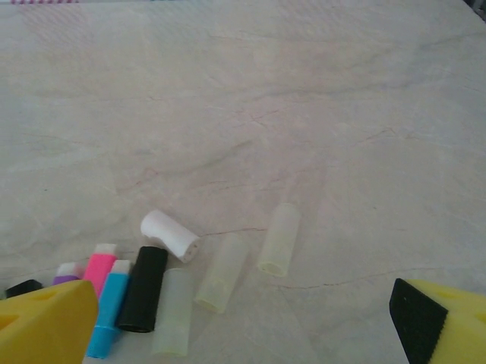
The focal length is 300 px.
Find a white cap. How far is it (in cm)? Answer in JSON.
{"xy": [169, 235], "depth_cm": 15.3}
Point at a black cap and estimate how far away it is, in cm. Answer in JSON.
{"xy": [143, 288], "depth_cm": 13.8}
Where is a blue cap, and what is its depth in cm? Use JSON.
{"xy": [110, 303], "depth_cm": 13.3}
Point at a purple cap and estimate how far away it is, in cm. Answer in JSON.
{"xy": [67, 273], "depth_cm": 14.5}
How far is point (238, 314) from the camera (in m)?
0.140
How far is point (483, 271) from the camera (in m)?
0.149
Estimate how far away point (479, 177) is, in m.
0.186
